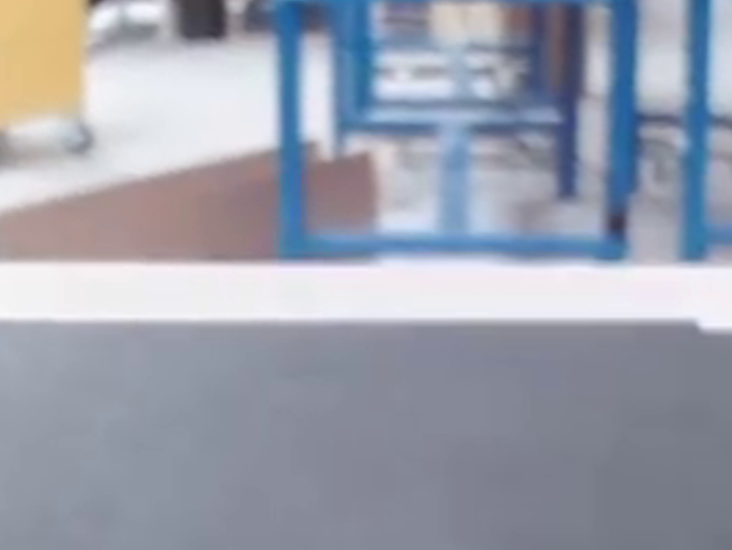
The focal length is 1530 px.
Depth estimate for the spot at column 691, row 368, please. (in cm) 90.6 centimeters
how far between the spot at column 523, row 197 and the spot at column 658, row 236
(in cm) 45.6 centimeters
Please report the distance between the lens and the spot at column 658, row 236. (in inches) 144.8 inches
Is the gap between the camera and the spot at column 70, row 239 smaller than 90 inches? No
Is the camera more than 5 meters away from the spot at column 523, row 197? No
